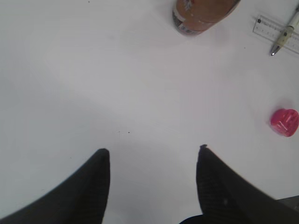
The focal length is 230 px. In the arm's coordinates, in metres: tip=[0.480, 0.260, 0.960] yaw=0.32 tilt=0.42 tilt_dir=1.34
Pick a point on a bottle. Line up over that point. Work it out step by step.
Bottle: at (202, 17)
Spot straight below the gripper: (118, 124)
Offset right in the picture ≈ 0.088 m
Offset up in the picture ≈ 0.130 m
Picture right, in the arm's axes = (cos(yaw), sin(yaw)) = (cos(0.32), sin(0.32)) = (0.949, 0.315)
Picture up, in the arm's axes = (-sin(yaw), cos(yaw)) = (-0.315, 0.949)
Move = offset right × picture right + offset up × picture up = 0.088 × (0.949, 0.315) + 0.130 × (-0.315, 0.949) = (0.043, 0.151) m
Target = tip + move = (0.480, 0.260) + (0.043, 0.151) = (0.523, 0.411) m
Distance to move = √(0.043² + 0.151²) = 0.157 m
Lined up already (within 0.02 m)? 0.157 ≥ 0.02, so no
